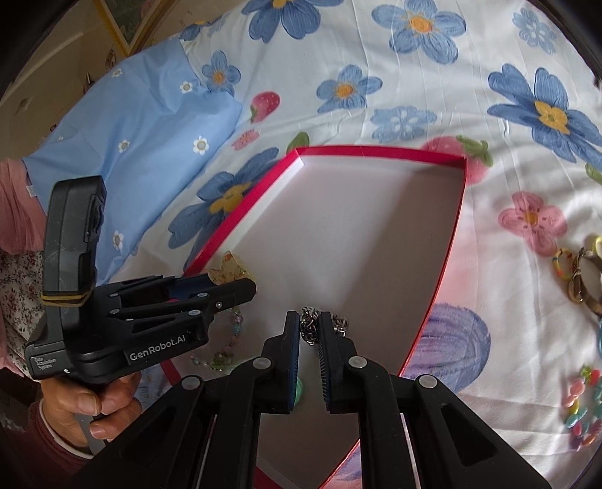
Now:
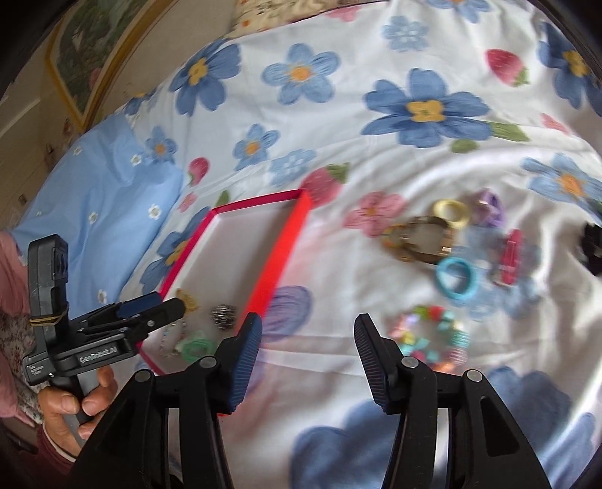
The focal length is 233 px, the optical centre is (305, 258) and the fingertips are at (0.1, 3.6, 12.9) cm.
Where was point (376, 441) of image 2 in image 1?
out of view
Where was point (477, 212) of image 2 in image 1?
out of view
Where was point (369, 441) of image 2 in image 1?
out of view
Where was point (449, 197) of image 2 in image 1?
[601, 234]
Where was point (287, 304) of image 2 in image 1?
[449, 338]
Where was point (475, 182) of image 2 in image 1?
out of view
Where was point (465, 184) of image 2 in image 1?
out of view
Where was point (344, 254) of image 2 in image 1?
[517, 271]
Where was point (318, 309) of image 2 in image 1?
[497, 355]
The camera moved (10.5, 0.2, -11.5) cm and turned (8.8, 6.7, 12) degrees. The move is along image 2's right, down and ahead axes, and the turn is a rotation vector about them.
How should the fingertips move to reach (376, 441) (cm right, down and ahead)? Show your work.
Match in image 1: out of view, so can't triangulate
Estimated depth ≈ 11.1 cm
Right of the camera ≈ 4.6 cm
Down from the camera ≈ 12.0 cm
From the fingertips = (right, down, depth) - fingertips = (4.6, 12.0, 11.1) - (0.1, 3.6, 12.9) = (4.5, 8.4, -1.8) cm
Between the fingers? no
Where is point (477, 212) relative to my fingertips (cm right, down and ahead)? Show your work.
Match in image 1: out of view, so can't triangulate
Estimated depth ≈ 19.4 cm
Right of the camera ≈ 18.3 cm
Down from the camera ≈ -4.8 cm
From the fingertips = (right, down, depth) - fingertips = (18.3, -4.8, 19.4) - (0.1, 3.6, 12.9) = (18.2, -8.4, 6.5) cm
Between the fingers? no
